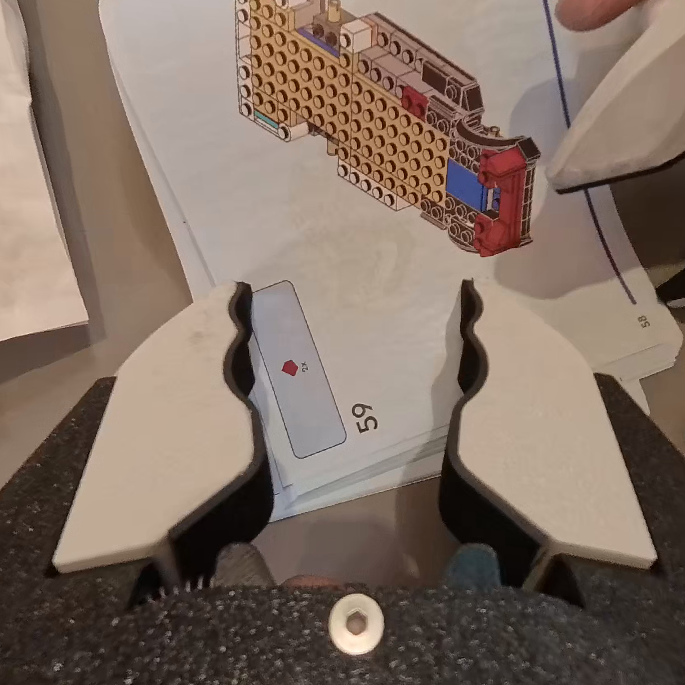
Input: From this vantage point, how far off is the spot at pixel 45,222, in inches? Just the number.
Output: 5.3
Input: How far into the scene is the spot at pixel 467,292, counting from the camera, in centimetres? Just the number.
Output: 11.8
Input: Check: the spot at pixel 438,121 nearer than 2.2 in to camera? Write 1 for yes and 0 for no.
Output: 0
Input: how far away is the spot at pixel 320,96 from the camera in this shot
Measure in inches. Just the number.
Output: 5.0
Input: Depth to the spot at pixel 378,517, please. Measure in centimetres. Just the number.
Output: 13.9
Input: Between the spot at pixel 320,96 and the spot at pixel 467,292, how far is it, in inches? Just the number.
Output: 2.8
